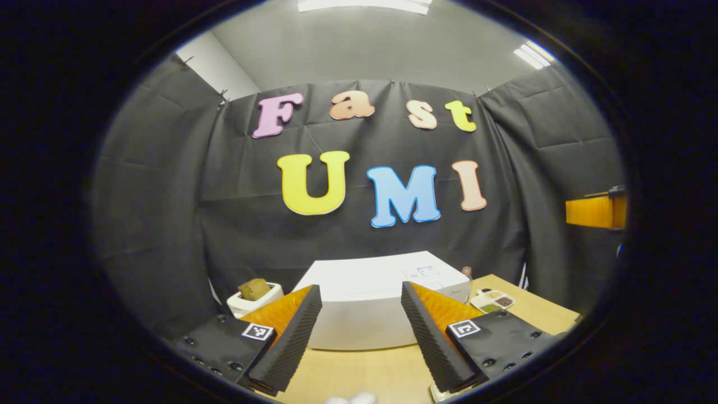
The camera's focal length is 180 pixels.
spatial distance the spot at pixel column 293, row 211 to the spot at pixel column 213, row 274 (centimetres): 62.5
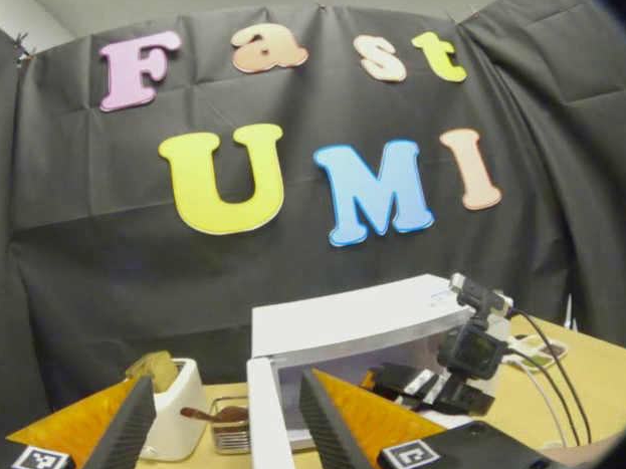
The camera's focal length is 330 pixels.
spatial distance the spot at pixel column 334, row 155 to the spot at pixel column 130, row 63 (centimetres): 77.7
